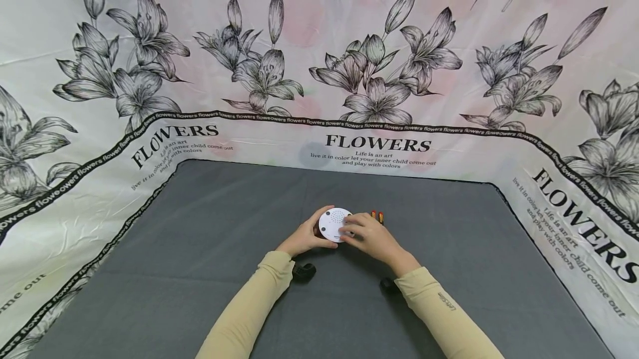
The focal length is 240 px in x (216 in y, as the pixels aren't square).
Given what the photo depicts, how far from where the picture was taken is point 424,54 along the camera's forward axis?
1.785 ft

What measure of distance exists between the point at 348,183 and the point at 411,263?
37.8 centimetres

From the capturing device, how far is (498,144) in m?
0.683

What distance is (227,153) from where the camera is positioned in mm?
777

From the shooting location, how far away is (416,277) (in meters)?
0.426

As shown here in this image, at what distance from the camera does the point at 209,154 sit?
31.62 inches

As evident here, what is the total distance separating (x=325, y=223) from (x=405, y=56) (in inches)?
17.99

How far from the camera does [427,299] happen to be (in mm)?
396

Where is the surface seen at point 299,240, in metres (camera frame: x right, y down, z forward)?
(-0.032, 0.144, 0.518)

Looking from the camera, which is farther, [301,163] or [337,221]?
[301,163]

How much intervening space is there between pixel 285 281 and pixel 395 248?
222 millimetres

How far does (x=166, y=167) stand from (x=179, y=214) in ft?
0.570

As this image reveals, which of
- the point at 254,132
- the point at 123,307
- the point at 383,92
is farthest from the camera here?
the point at 254,132

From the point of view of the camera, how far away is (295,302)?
0.478 m

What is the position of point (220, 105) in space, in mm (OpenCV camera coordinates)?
(-256, -225, 661)

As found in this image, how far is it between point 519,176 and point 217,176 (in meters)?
0.898

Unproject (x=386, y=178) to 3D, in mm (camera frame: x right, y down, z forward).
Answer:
(240, -4, 804)

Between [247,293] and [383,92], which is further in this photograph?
[383,92]

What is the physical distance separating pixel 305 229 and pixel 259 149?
0.353 metres

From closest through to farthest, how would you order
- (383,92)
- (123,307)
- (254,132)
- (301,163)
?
1. (123,307)
2. (383,92)
3. (254,132)
4. (301,163)

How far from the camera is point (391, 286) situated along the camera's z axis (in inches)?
19.24

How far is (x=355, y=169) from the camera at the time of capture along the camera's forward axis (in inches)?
31.02

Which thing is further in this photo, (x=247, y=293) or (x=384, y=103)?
(x=384, y=103)
